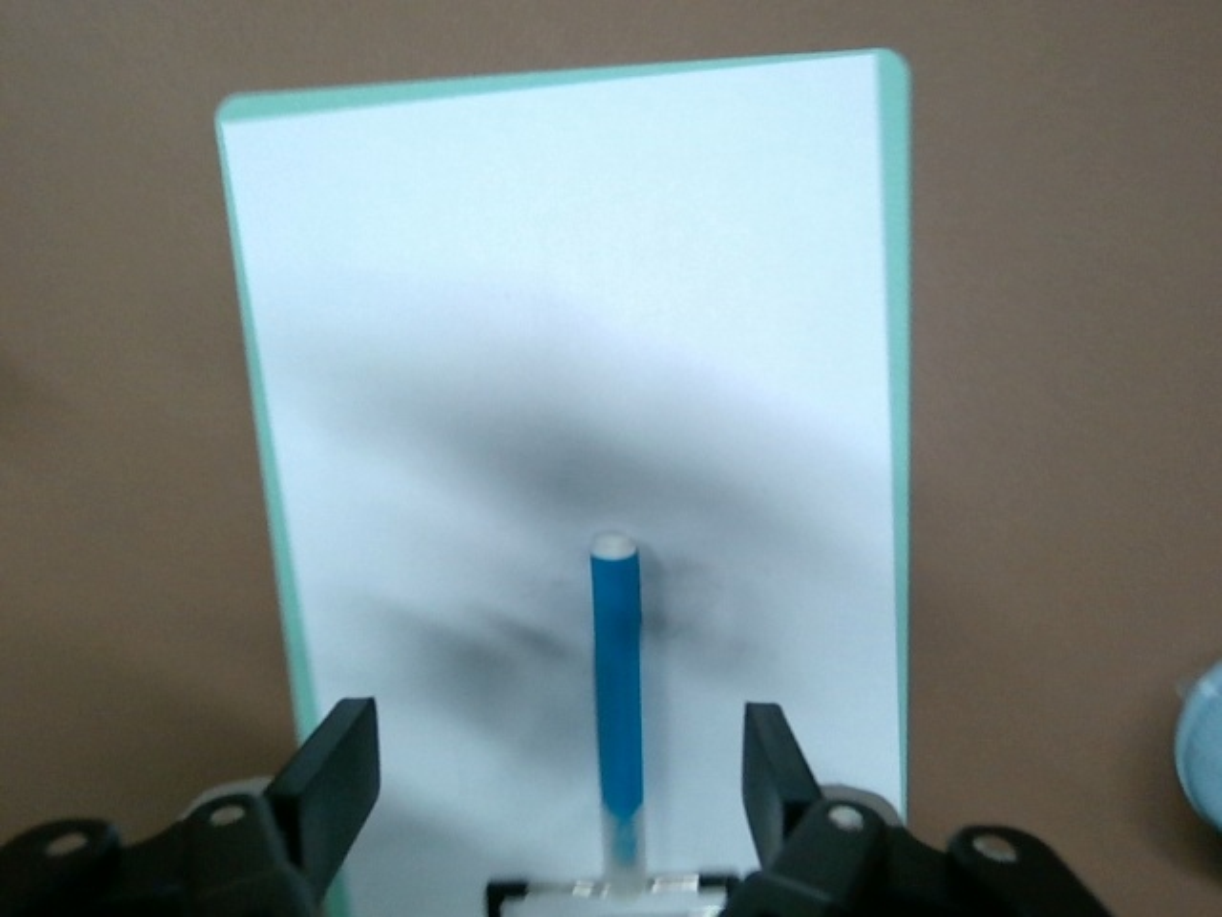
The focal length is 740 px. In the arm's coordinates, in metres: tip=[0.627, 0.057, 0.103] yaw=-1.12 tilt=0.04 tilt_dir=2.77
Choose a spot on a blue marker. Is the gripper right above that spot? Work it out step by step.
Blue marker: at (613, 553)
Where the gripper would land: (588, 599)
Offset right in the picture ~ 0.009 m
Offset up in the picture ~ 0.016 m
Picture right, in the arm's axes = (cos(yaw), sin(yaw)) = (cos(-1.12), sin(-1.12)) = (0.436, -0.900)
Picture up, in the arm's axes = (-sin(yaw), cos(yaw)) = (0.900, 0.436)
Move = offset right * picture right + offset up * picture up = 0.009 * (0.436, -0.900) + 0.016 * (0.900, 0.436) = (0.018, -0.001) m
Target = tip + move = (0.627, 0.057) + (0.018, -0.001) = (0.645, 0.056) m
Length of the move = sqrt(0.018**2 + (-0.001)**2) = 0.018 m
Lined up (within 0.02 m)? 0.018 < 0.02, so yes
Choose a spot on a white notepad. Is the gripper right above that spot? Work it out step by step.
White notepad: at (558, 306)
Where the gripper would land: (588, 599)
Offset right in the picture ~ -0.009 m
Offset up in the picture ~ 0.099 m
Picture right, in the arm's axes = (cos(yaw), sin(yaw)) = (cos(-1.12), sin(-1.12)) = (0.436, -0.900)
Picture up, in the arm's axes = (-sin(yaw), cos(yaw)) = (0.900, 0.436)
Move = offset right * picture right + offset up * picture up = -0.009 * (0.436, -0.900) + 0.099 * (0.900, 0.436) = (0.085, 0.051) m
Target = tip + move = (0.627, 0.057) + (0.085, 0.051) = (0.712, 0.108) m
Length of the move = sqrt(0.085**2 + 0.051**2) = 0.099 m
Lined up (within 0.02 m)? 0.099 >= 0.02, so no
